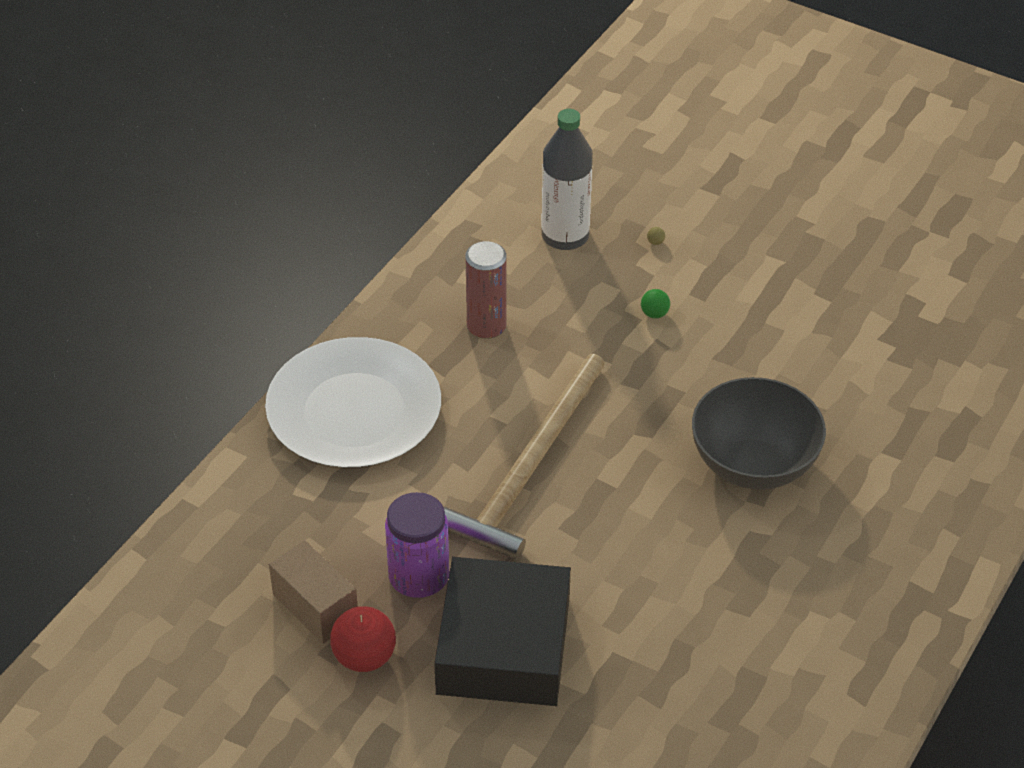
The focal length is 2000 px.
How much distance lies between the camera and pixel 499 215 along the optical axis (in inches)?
111.14

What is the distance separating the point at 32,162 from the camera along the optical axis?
384.4cm

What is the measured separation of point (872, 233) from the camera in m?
2.800

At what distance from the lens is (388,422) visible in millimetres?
2552

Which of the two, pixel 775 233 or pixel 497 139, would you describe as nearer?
pixel 775 233

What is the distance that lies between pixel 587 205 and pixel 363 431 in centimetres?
46.3

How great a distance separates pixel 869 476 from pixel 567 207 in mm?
557

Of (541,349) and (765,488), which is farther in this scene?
(541,349)

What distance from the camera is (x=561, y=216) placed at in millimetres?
2730

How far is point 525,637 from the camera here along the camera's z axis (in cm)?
225.4

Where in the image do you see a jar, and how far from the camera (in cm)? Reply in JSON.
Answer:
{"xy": [417, 545], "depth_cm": 229.4}

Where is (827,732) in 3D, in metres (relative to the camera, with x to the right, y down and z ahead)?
(0.353, 0.390, 2.244)

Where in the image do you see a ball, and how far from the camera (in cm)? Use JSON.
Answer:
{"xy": [656, 235], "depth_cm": 276.4}

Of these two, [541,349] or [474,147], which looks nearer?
[541,349]

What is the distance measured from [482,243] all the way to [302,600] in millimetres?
555

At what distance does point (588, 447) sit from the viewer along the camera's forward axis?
99.60 inches

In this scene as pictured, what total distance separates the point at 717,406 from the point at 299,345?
1179mm

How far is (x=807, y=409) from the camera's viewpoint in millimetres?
2505

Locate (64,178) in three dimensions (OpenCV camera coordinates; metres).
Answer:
(-0.851, -0.391, 3.813)
